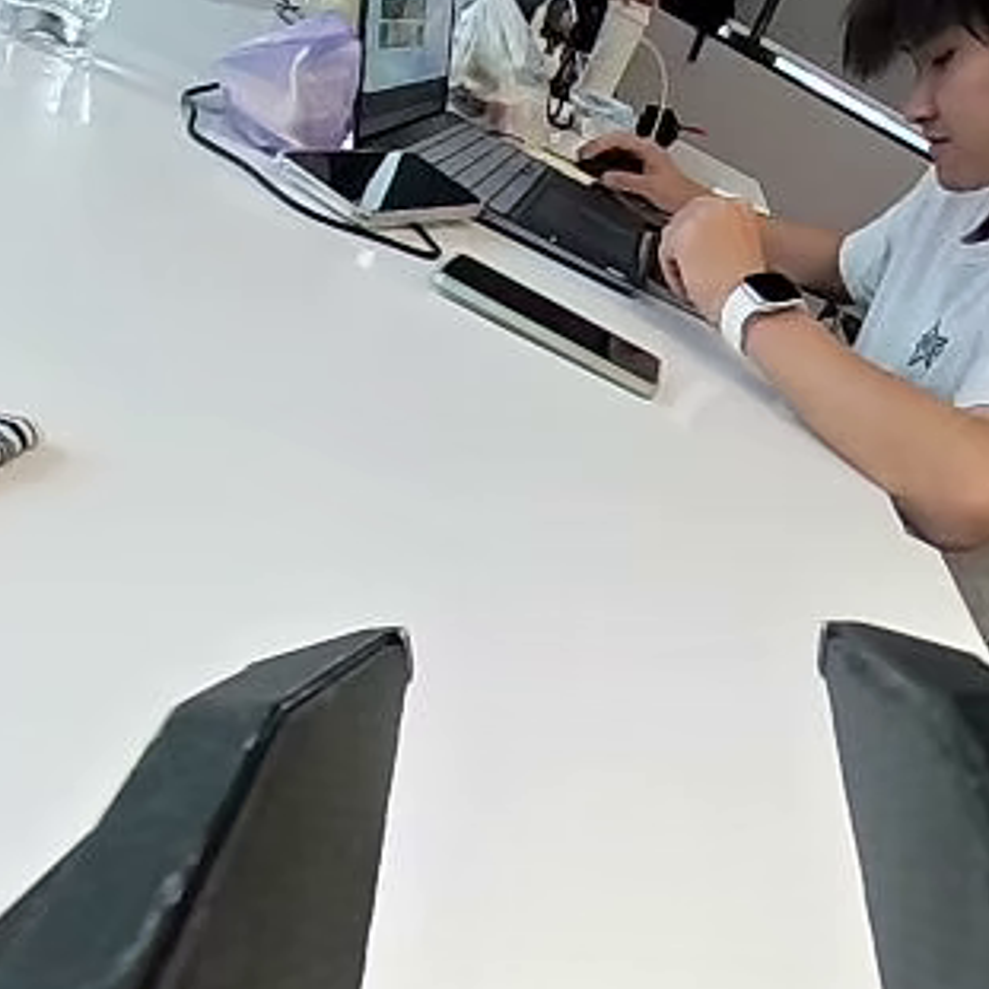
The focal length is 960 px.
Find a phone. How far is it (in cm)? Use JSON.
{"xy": [465, 281], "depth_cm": 58.6}
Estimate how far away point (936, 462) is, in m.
0.666
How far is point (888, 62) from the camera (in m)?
0.824
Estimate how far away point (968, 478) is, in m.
0.668
